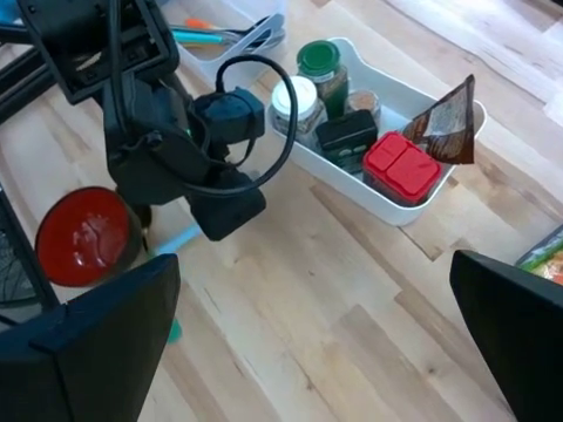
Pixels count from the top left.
**Question:** Determine whether the red box is narrower than 0.03 m.
[1] Yes
[2] No
**Answer:** 2

**Question:** The red bowl at (86, 235) from the wooden bench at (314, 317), distance?
[1] 0.49 m
[2] 1.52 m
[3] 0.28 m
[4] 0.86 m
**Answer:** 3

